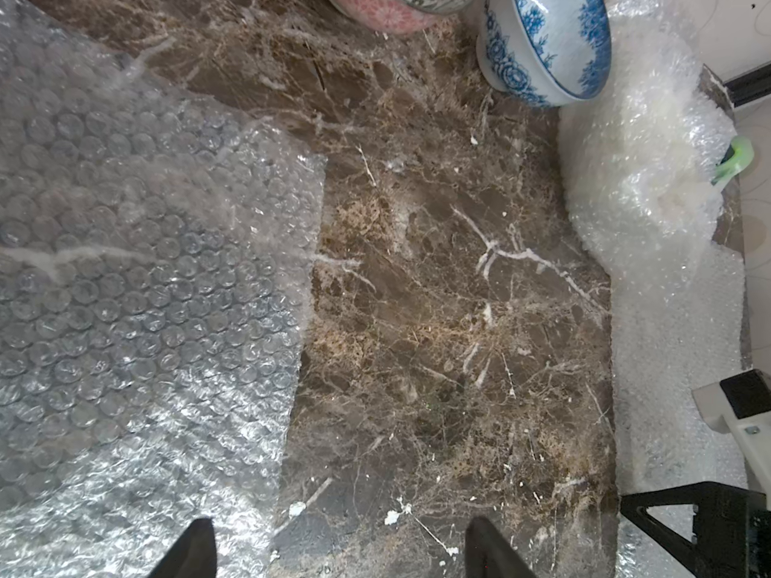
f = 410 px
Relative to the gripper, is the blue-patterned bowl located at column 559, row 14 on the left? No.
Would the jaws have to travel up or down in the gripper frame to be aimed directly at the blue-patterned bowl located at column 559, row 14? up
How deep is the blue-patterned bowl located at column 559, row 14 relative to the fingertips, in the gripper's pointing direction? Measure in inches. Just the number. 12.5
